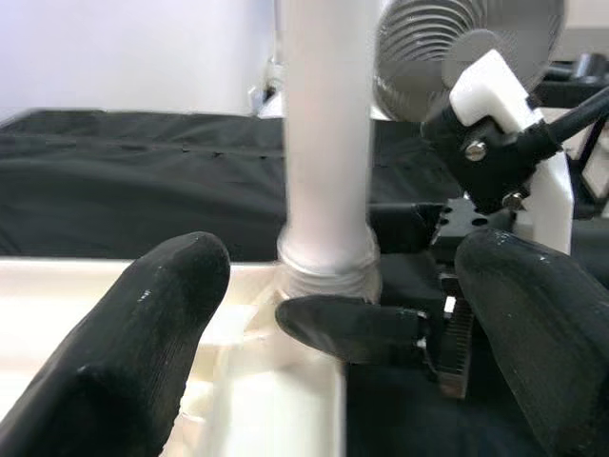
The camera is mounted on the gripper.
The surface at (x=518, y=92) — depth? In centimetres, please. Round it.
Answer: 12 cm or so.
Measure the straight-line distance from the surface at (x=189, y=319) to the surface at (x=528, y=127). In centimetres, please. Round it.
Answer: About 11 cm.
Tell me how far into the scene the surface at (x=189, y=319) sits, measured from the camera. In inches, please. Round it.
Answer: Maybe 3 in.
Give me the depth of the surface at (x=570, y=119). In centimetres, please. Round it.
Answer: Looks like 11 cm.
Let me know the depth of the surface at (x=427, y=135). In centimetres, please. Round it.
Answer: That's 13 cm.
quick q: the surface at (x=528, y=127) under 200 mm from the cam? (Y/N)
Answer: Y
